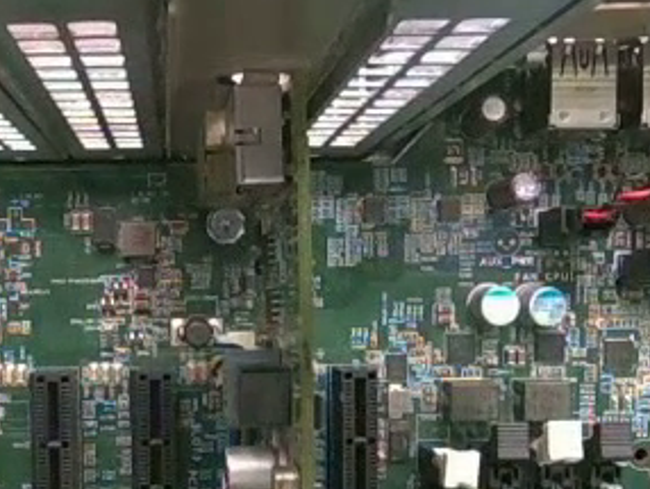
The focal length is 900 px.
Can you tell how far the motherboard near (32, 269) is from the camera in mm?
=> 181
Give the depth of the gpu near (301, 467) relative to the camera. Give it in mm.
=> 116
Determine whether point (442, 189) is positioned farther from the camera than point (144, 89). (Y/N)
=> Y.
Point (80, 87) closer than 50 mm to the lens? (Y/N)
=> N.
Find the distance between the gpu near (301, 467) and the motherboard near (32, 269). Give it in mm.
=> 90
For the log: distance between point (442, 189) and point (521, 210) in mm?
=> 17
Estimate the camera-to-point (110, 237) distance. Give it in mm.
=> 184
